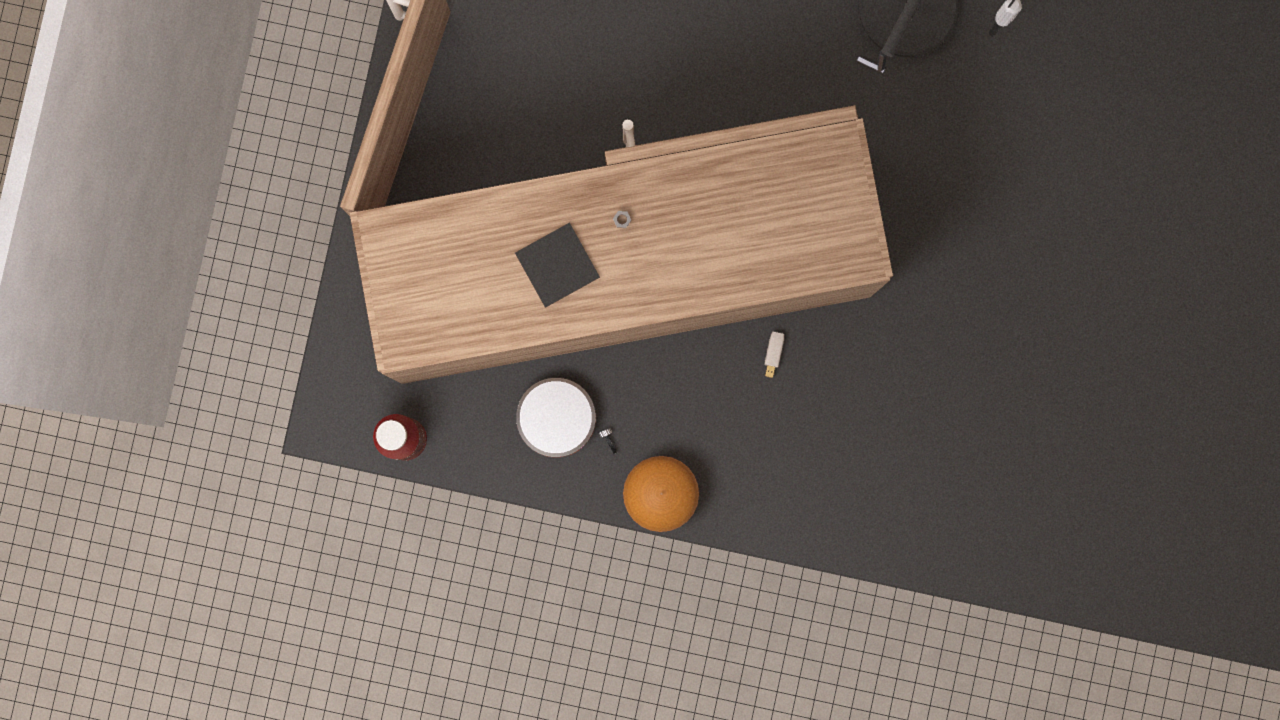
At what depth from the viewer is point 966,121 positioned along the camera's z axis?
2557 millimetres

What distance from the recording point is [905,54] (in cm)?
254.9

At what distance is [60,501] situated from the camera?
3.345m

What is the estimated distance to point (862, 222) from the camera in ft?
7.694

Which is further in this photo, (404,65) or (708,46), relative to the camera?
(708,46)

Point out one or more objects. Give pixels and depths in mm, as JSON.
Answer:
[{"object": "plug", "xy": [773, 353], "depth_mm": 2529}, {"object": "tile", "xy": [557, 265], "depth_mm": 2338}]

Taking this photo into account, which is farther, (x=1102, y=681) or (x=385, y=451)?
(x=1102, y=681)

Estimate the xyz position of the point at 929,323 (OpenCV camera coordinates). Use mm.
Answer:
(315, -40, 2544)

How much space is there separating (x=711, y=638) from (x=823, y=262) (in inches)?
43.77

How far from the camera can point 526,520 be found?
131.68 inches

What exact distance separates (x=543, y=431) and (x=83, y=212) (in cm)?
60.4

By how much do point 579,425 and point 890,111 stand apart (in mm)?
484

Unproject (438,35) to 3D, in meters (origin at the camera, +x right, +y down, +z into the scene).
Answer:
(-0.218, -0.351, 2.528)

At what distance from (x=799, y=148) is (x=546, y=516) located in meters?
1.126

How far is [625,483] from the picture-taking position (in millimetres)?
2487

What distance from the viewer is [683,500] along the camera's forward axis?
2464 mm

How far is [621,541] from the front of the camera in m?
3.343

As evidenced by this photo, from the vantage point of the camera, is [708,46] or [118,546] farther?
[118,546]
